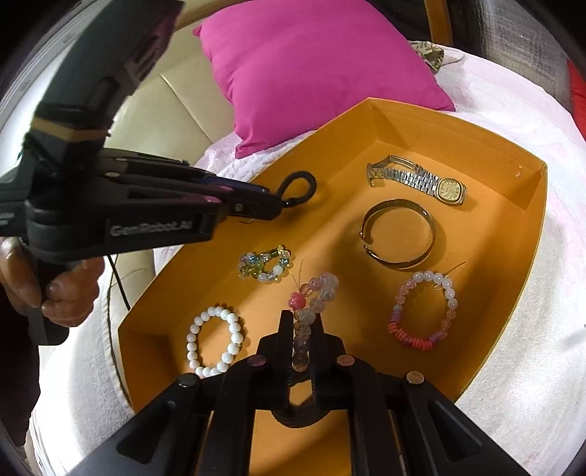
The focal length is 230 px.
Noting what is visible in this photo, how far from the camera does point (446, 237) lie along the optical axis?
150mm

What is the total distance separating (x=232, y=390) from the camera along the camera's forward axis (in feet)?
0.198

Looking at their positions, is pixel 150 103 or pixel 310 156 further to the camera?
pixel 150 103

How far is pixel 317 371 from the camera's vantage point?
0.244ft

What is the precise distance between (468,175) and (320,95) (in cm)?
21.8

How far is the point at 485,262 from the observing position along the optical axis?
12.7 cm

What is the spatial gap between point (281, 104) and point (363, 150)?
5.36 inches

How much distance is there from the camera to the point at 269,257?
20.0 centimetres

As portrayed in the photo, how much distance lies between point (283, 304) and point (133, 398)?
0.152 m

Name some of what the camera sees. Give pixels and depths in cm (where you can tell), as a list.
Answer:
- watch (421, 181): 17.7 cm
- bangle (399, 234)

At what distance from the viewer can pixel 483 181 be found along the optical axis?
154 mm

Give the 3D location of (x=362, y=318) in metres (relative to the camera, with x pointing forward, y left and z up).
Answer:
(0.146, -0.045, -0.042)

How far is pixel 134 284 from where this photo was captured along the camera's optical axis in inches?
12.11

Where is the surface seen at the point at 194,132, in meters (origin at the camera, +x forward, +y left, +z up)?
(0.338, 0.189, 0.231)

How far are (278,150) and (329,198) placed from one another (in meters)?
0.137

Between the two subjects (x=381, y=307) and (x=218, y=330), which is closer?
(x=381, y=307)

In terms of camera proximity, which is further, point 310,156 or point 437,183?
point 310,156

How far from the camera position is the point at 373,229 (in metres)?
0.176
